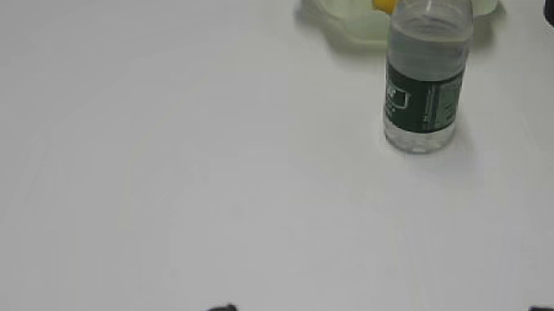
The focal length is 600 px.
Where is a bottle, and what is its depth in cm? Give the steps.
Position in the image: (430, 37)
Endpoints: (389, 31), (471, 41)
Size in the image = √((471 − 389)² + (41 − 31)²) = 83 px
True size ≈ 5.7 cm
Depth = focal length × true size ÷ size in the image = 600 × 5.7 ÷ 83 = 41.2 cm
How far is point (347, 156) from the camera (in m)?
0.485
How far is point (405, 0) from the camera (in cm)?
40.6
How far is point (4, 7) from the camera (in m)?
0.606
